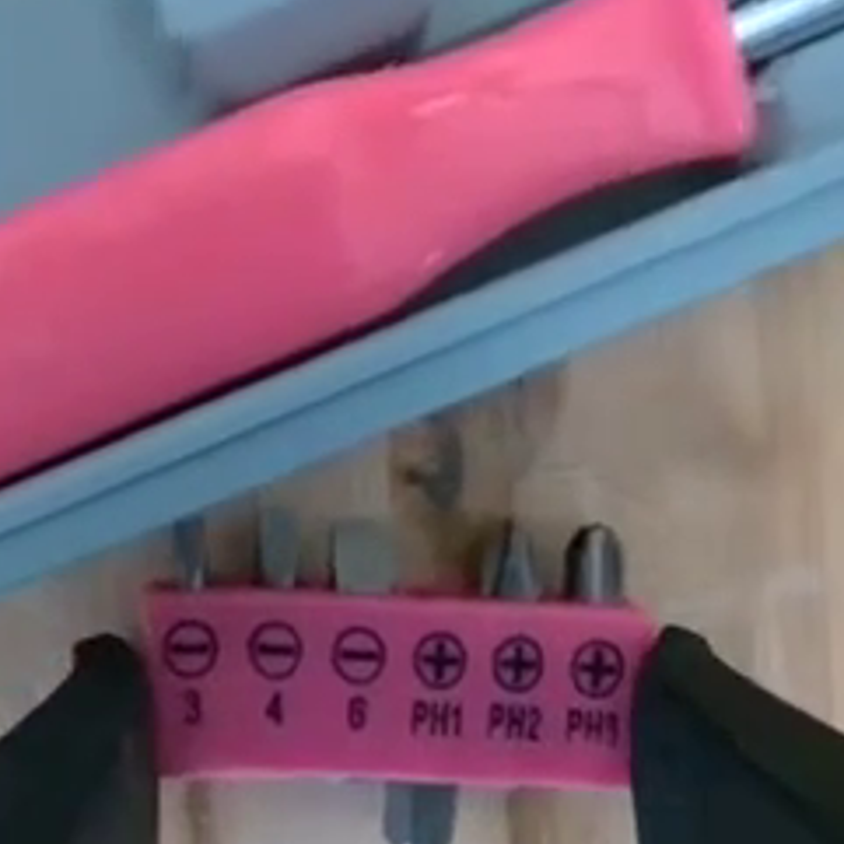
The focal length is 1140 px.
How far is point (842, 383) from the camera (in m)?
0.11
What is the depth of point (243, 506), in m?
0.11
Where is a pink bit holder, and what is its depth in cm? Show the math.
Position in the image: (320, 684)
Opposite edges: (396, 780), (401, 598)
Span in pixels = sqrt((401 - 396)^2 + (780 - 598)^2) = 182 px
Physical span: about 1.8 cm
Depth = focal length * physical span / span in pixels = 1140 * 1.8 / 182 = 11.3 cm
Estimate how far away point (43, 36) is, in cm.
10.5
